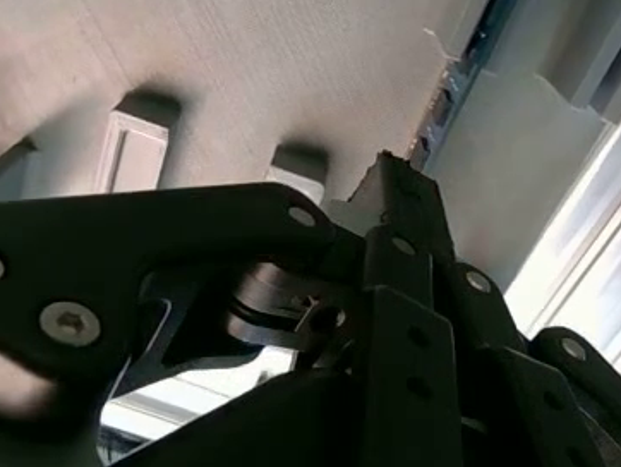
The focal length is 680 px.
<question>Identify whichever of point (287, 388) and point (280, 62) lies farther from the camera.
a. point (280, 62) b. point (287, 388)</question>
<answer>a. point (280, 62)</answer>
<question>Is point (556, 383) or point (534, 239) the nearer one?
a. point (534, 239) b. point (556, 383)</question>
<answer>b. point (556, 383)</answer>
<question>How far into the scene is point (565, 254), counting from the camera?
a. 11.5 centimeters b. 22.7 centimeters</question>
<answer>b. 22.7 centimeters</answer>
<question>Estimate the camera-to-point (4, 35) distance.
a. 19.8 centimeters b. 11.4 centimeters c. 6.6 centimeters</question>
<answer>a. 19.8 centimeters</answer>
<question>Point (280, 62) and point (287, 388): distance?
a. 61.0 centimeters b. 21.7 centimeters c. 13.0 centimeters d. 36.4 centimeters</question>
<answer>c. 13.0 centimeters</answer>
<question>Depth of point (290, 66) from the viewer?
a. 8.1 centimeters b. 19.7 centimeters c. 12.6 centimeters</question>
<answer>b. 19.7 centimeters</answer>
